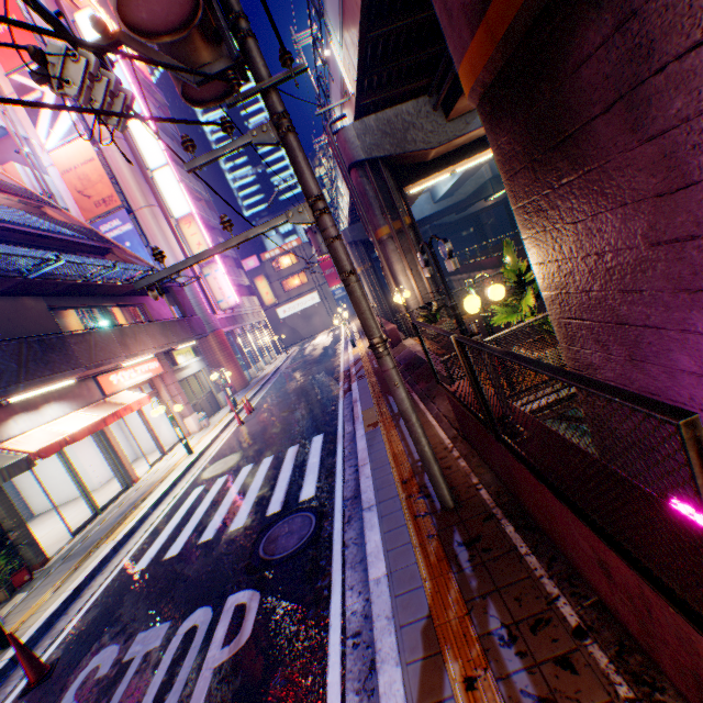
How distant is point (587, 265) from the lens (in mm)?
3822

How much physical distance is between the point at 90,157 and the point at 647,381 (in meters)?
28.7

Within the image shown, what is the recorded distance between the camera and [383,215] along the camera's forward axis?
49.7 feet

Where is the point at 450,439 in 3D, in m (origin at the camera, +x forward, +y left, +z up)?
(6.27, -1.77, -1.58)

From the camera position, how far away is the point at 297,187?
72938 millimetres

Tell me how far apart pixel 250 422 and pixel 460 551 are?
12611 millimetres

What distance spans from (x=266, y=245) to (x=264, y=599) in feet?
251

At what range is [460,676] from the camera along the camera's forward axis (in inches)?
109

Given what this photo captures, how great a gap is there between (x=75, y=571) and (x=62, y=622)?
1584 millimetres

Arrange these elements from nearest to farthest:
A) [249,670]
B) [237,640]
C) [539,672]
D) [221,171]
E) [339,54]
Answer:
[539,672] → [249,670] → [237,640] → [339,54] → [221,171]

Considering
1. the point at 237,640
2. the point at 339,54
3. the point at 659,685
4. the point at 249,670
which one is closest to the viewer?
the point at 659,685

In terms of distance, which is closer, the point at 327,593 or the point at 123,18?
the point at 123,18

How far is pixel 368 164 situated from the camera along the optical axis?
1498 cm

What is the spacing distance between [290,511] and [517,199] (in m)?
6.39

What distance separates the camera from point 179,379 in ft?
56.3

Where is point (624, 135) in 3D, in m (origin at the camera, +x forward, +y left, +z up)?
(2.79, -2.17, 1.72)

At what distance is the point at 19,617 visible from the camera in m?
6.83

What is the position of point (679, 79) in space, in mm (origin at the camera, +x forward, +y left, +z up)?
(2289, -2135, 1770)

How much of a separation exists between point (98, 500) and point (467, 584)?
1428 cm

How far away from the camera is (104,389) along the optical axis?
40.9ft

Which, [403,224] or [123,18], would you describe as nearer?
[123,18]

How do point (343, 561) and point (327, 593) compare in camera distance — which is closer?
point (327, 593)

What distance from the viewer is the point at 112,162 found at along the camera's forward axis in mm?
22375
